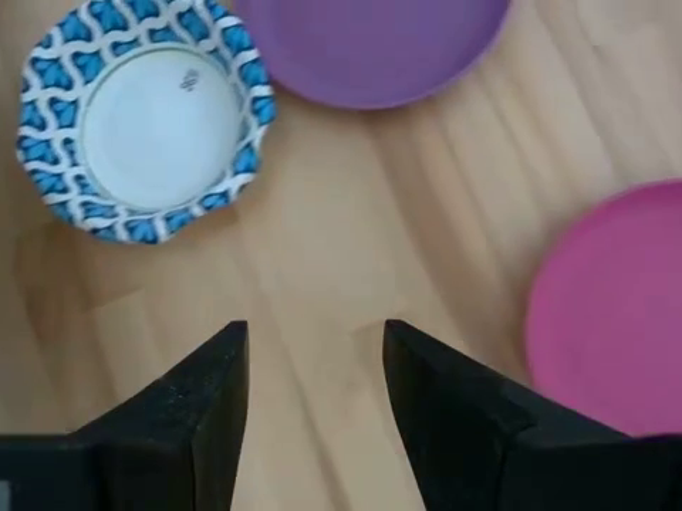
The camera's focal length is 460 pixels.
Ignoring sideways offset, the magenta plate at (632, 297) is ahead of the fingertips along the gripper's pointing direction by 17.8 centimetres.
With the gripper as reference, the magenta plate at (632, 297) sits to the right.
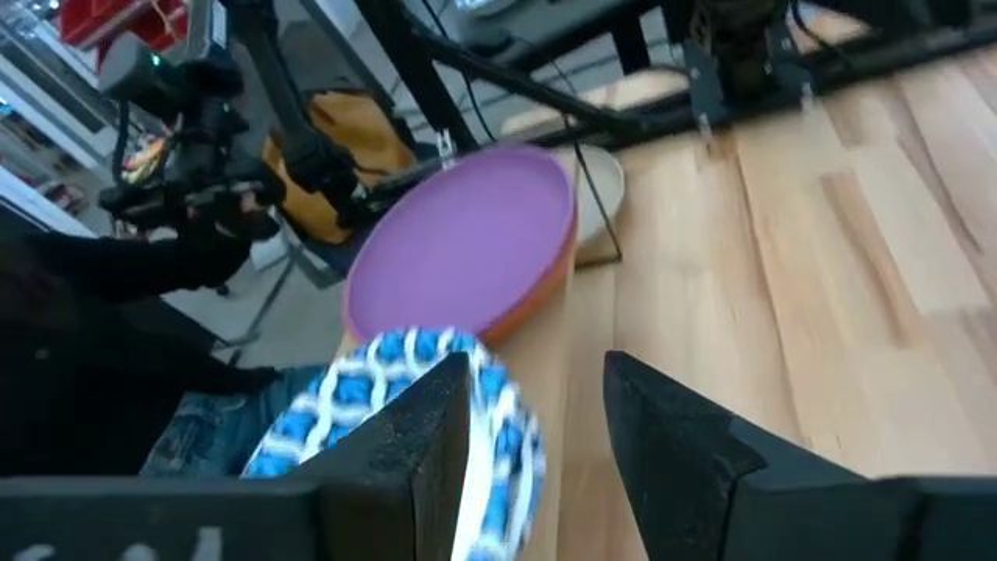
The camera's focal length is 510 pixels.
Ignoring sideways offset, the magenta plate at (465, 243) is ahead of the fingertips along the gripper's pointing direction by 27.7 centimetres.
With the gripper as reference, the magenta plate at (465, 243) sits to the left.
